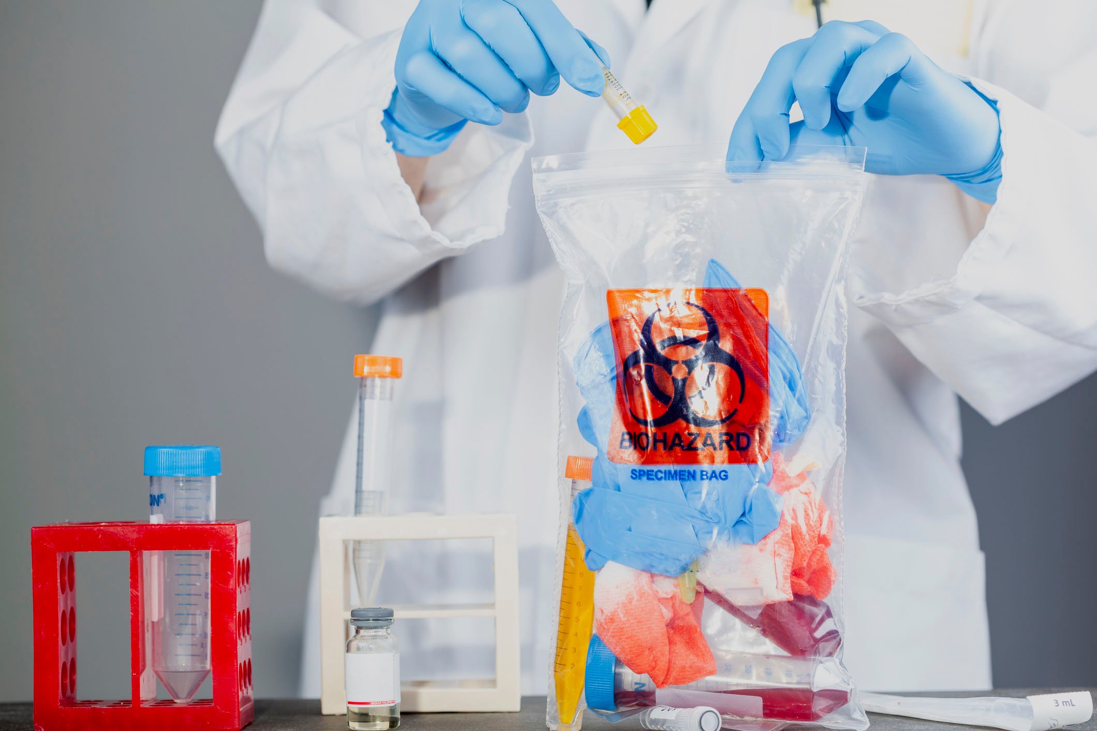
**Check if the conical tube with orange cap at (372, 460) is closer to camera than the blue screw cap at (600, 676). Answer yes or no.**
No

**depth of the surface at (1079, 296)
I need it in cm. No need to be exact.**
Around 65 centimeters

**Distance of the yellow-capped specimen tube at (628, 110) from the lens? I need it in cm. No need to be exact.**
Around 59 centimeters

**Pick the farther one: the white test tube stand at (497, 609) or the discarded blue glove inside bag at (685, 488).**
The white test tube stand

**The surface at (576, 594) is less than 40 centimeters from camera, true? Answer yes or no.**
No

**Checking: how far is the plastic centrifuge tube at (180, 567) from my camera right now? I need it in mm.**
Around 566 millimeters

